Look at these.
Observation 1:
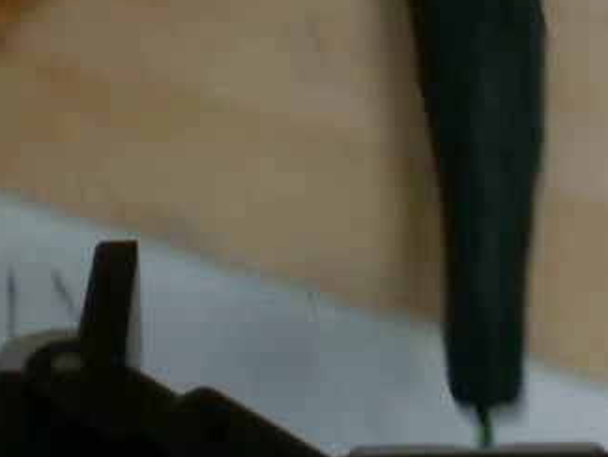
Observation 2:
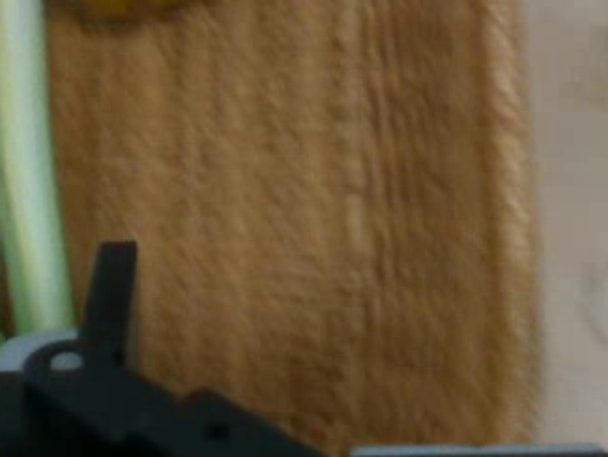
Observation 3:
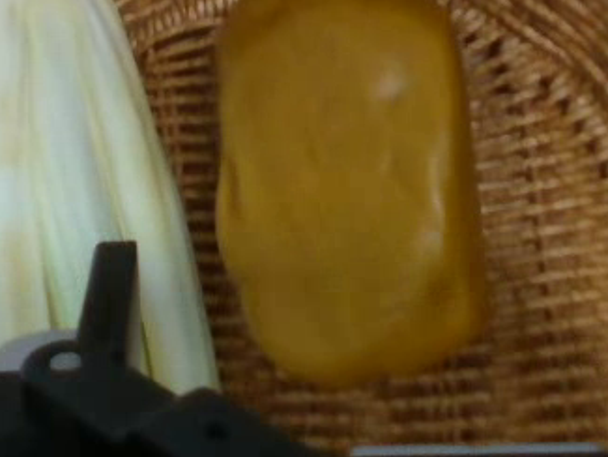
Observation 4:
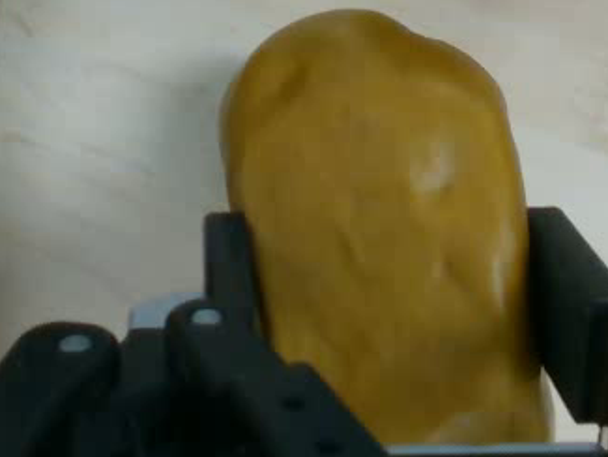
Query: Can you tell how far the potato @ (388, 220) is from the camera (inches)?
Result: Approximately 7.1 inches.
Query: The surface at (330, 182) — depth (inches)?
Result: Approximately 7.2 inches.
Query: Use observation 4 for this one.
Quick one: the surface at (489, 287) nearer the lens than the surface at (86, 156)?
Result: Yep.
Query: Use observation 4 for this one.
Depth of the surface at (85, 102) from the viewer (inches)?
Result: Approximately 10.5 inches.
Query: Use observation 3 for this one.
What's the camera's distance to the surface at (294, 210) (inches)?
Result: Approximately 9.0 inches.
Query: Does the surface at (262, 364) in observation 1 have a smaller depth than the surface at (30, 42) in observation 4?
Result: Nope.
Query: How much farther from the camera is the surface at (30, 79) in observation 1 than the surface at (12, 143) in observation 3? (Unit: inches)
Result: 3.7 inches.
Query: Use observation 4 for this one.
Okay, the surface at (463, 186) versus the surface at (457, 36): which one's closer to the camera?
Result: The surface at (463, 186).
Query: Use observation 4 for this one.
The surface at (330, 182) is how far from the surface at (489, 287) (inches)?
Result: Approximately 1.2 inches.
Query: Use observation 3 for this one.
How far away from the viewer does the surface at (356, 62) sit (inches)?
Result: Approximately 9.0 inches.
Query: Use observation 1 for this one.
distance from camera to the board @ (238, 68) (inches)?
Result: Approximately 13.2 inches.
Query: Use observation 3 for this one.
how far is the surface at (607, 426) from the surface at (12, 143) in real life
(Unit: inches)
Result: Approximately 5.6 inches.
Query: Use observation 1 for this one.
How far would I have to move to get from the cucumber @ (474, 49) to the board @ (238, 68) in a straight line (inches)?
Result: Approximately 3.0 inches.
